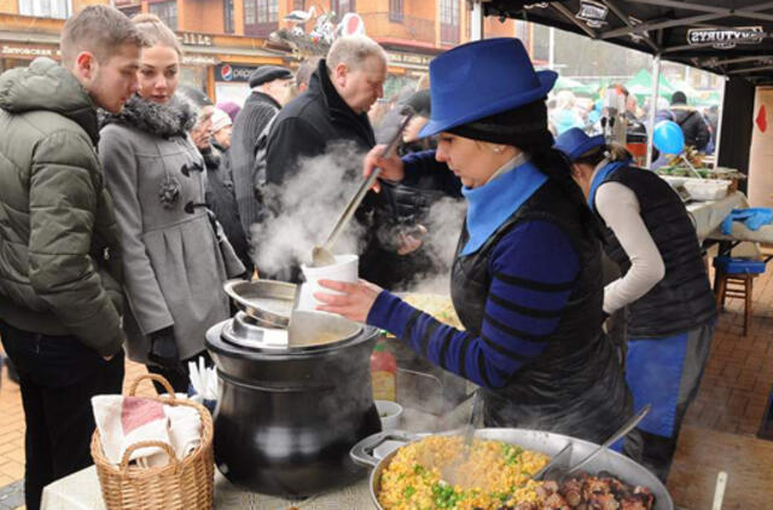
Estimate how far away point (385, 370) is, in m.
2.123
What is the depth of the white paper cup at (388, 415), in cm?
200.8
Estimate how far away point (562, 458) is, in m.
1.412
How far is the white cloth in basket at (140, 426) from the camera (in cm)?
153.9
